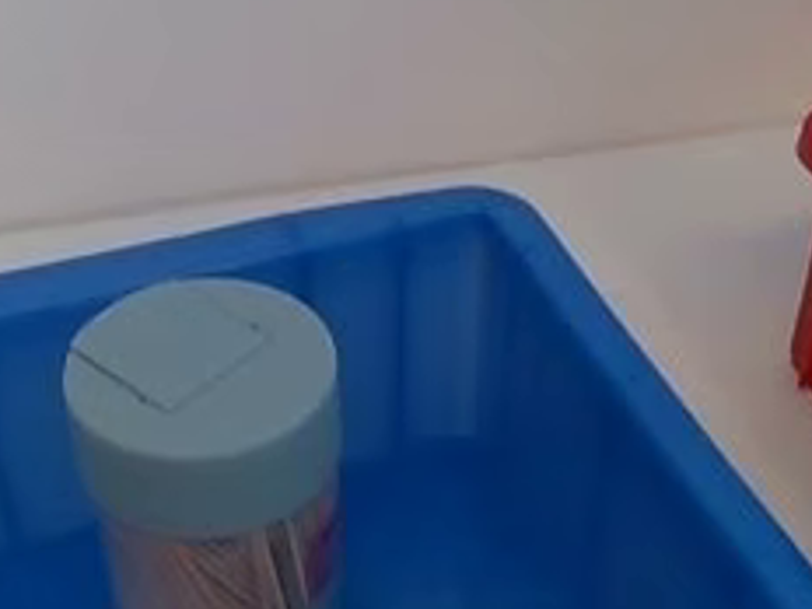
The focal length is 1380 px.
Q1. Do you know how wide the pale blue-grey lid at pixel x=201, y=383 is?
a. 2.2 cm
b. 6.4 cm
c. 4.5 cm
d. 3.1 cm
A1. c. 4.5 cm

